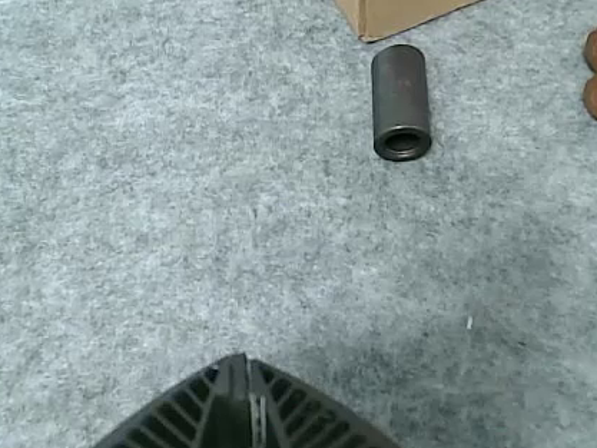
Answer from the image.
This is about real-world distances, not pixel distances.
Between the spot at pixel (517, 221) and the spot at pixel (344, 249), the distance is 5.3 cm.
Between the spot at pixel (122, 397) and the spot at pixel (224, 106), the distance is 10.6 cm.
Between the spot at pixel (559, 308) and the spot at pixel (533, 351), the distance is 1.5 cm.
In camera coordinates, the spot at pixel (559, 308) has a depth of 18.4 cm.
